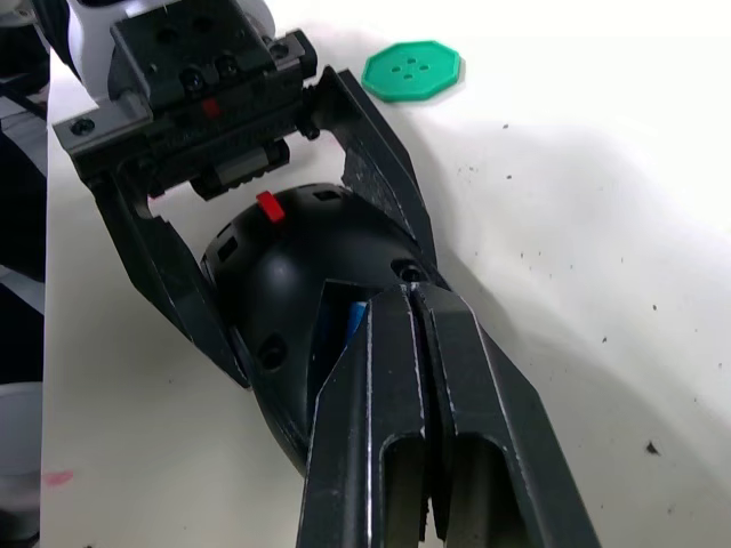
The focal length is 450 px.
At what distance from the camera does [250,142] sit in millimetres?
148

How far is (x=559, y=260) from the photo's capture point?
0.13m

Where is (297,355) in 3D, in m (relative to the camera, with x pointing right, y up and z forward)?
(-0.015, -0.021, 0.107)

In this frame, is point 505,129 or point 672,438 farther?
point 505,129

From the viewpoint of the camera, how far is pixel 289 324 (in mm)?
111

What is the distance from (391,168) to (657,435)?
0.10 metres

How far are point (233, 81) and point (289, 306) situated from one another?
0.06 m

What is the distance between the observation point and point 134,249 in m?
0.12

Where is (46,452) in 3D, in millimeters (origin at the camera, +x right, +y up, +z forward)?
(-94, -55, 131)

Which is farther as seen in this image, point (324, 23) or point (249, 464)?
point (324, 23)

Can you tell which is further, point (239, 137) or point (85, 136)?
point (239, 137)

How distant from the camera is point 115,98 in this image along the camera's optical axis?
0.444ft

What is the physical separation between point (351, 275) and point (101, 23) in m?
0.10

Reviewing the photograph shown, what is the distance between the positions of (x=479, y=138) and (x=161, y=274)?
12.5 centimetres

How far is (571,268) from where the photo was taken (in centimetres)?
13.1

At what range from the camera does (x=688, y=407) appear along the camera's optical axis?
0.337 feet

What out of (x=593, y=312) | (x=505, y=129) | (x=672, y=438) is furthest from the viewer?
(x=505, y=129)

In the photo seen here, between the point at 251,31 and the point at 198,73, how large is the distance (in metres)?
0.02

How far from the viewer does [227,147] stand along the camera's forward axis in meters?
0.14

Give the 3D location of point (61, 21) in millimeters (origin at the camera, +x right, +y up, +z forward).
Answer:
(-94, 78, 138)

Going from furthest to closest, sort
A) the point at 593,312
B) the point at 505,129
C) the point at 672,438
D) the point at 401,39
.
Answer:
the point at 401,39
the point at 505,129
the point at 593,312
the point at 672,438

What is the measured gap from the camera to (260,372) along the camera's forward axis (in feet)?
0.36

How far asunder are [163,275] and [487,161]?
117 millimetres
